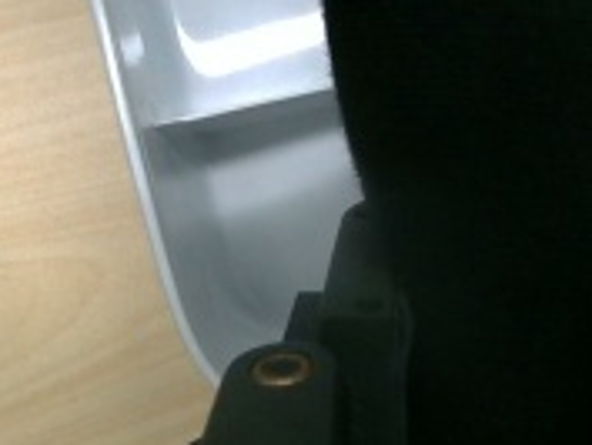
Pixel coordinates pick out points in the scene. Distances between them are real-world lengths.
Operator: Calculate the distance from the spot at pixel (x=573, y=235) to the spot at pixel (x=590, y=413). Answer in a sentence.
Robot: The spot at pixel (x=573, y=235) and the spot at pixel (x=590, y=413) sit about 22 mm from each other.
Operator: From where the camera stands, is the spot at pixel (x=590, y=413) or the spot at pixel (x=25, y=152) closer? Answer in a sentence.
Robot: Weighing the spot at pixel (x=590, y=413) against the spot at pixel (x=25, y=152) for camera distance, the nearer is the spot at pixel (x=590, y=413).
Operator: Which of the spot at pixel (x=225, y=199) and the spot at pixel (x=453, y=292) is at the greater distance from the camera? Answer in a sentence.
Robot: Between the spot at pixel (x=225, y=199) and the spot at pixel (x=453, y=292), the greater distance from the camera belongs to the spot at pixel (x=225, y=199).
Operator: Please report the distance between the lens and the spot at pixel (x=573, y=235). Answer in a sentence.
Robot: The z-distance from the camera to the spot at pixel (x=573, y=235) is 75 mm.
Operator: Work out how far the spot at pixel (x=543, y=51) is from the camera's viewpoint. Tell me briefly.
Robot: The spot at pixel (x=543, y=51) sits 70 mm from the camera.
